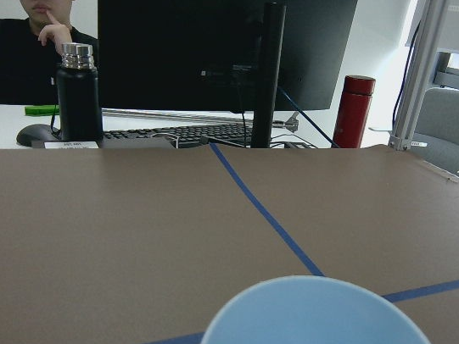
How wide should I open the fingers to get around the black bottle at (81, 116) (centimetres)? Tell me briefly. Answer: Probably around 6.4 cm.
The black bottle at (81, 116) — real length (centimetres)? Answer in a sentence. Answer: It measures roughly 16.1 cm.
